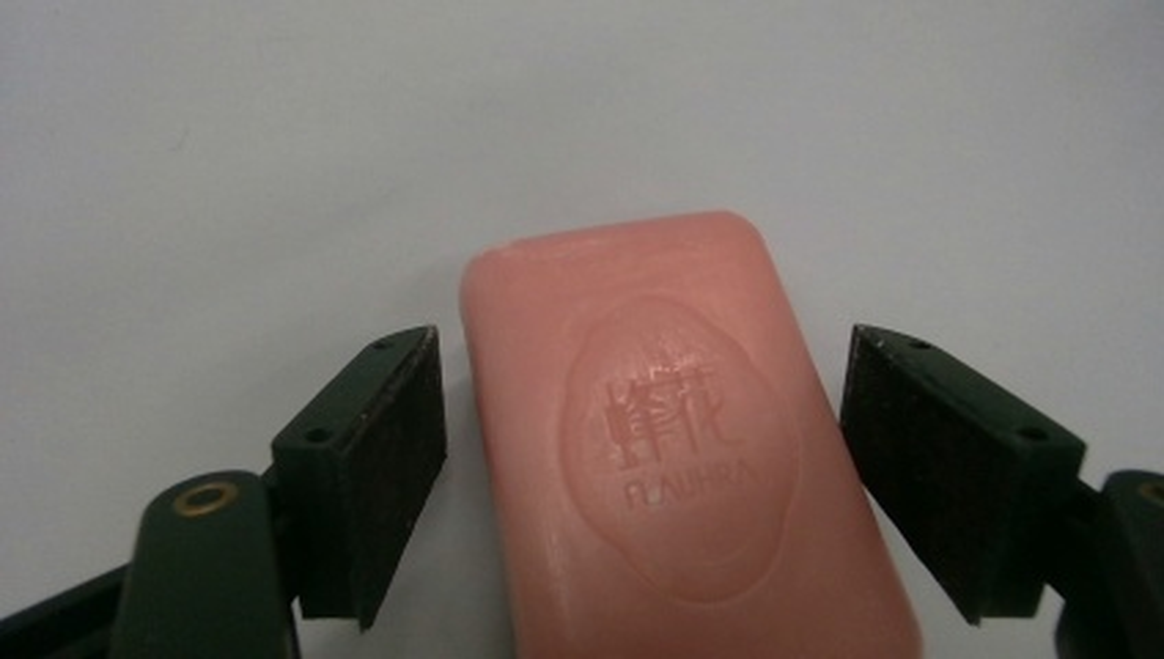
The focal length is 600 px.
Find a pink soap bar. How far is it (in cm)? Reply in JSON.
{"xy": [693, 539], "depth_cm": 7.7}
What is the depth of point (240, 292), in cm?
11.8
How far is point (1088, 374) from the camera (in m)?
0.121
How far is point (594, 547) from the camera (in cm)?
7.6
